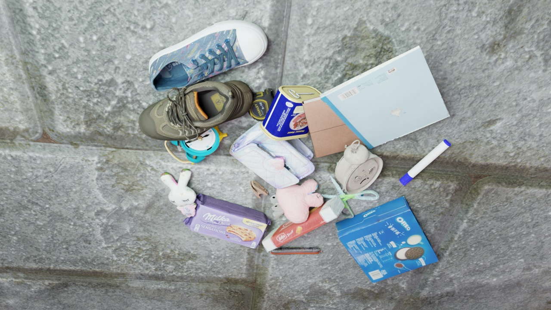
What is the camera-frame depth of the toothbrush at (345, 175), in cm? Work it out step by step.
Edges: (362, 160), (356, 193)
Actual span across the view ≈ 7.9 cm
Apparent span = √((362 − 356)² + (193 − 160)²) = 34 px
Focal length ≈ 390 px
Depth = focal length × actual span ÷ apparent span = 390 × 7.9 ÷ 34 = 90.6 cm
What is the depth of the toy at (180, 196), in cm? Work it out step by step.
Edges: (182, 169), (192, 216)
Actual span across the view ≈ 11.5 cm
Apparent span = √((192 − 182)² + (216 − 169)²) = 48 px
Depth = focal length × actual span ÷ apparent span = 390 × 11.5 ÷ 48 = 93.4 cm
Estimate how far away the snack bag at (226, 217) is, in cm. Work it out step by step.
Edges: (185, 218), (261, 239)
Actual span across the view ≈ 19.9 cm
Apparent span = √((261 − 185)² + (239 − 218)²) = 79 px
Depth = focal length × actual span ÷ apparent span = 390 × 19.9 ÷ 79 = 98.2 cm
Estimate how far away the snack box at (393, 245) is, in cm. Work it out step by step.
Edges: (350, 254), (420, 226)
Actual span across the view ≈ 20.3 cm
Apparent span = √((420 − 350)² + (254 − 226)²) = 75 px
Depth = focal length × actual span ÷ apparent span = 390 × 20.3 ÷ 75 = 105.6 cm
